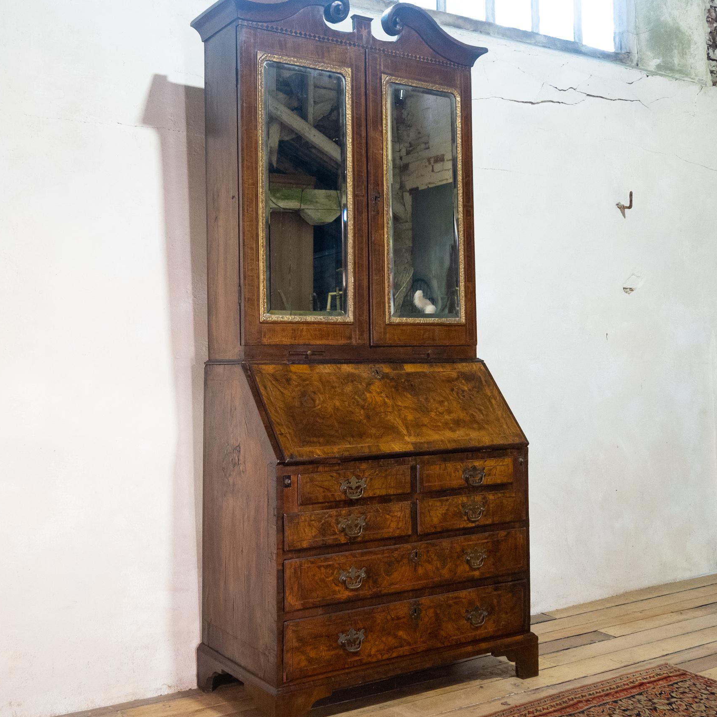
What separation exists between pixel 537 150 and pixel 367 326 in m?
1.58

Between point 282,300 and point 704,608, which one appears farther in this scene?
point 704,608

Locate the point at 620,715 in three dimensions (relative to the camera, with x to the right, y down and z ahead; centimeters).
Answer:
(82, 113, 278)

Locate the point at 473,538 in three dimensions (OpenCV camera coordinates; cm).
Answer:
(39, 61, 297)

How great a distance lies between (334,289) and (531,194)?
150cm

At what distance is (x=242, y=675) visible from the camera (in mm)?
2762

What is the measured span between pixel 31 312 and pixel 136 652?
3.93 feet

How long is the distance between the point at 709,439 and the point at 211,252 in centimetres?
296

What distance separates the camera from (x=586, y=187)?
13.8ft

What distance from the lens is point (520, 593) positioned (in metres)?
3.10

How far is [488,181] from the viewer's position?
3906mm

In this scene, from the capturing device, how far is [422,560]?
2841 millimetres

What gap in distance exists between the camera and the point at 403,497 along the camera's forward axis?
282cm

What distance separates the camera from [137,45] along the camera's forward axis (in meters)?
3.05

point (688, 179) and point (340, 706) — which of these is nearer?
point (340, 706)

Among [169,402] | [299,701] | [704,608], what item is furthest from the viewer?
[704,608]

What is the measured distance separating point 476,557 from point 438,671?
1.83ft

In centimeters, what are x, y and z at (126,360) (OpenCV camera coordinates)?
(-80, 1, 301)

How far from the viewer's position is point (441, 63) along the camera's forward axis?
10.4ft

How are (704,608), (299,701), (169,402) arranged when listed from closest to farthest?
(299,701)
(169,402)
(704,608)

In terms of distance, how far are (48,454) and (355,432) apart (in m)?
1.01

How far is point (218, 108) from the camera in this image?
2.93m
